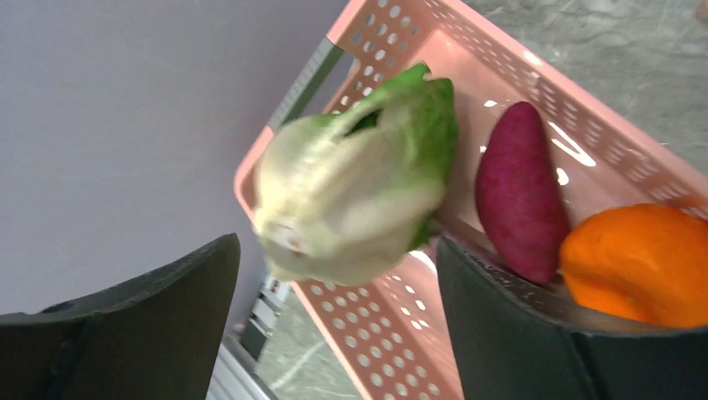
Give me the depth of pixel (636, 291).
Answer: The camera is 16.5cm from pixel (636, 291).
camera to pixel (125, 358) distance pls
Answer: About 7.4cm.
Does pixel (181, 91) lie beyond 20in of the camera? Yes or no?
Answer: No
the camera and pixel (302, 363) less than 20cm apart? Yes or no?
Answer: No
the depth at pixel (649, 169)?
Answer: Pixel (649, 169) sits about 16.9cm away.
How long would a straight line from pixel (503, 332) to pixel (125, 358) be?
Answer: My estimate is 8.3cm.
